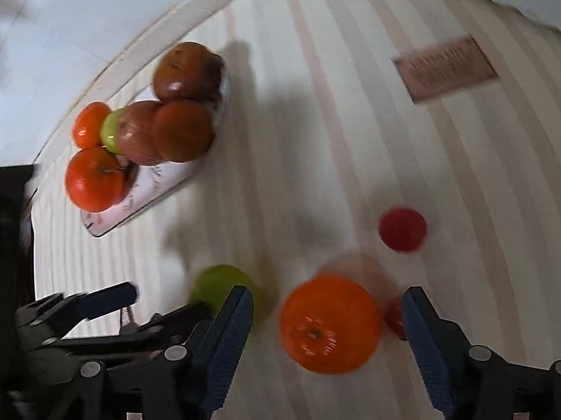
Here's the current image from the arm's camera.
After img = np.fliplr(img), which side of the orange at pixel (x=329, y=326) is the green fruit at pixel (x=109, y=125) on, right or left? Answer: right
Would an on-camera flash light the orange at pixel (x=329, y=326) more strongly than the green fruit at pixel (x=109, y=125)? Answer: yes
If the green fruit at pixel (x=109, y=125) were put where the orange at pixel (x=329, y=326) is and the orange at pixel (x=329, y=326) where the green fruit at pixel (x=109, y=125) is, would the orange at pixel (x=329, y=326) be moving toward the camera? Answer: no
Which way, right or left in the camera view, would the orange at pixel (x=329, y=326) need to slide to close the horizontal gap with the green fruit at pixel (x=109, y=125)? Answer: left
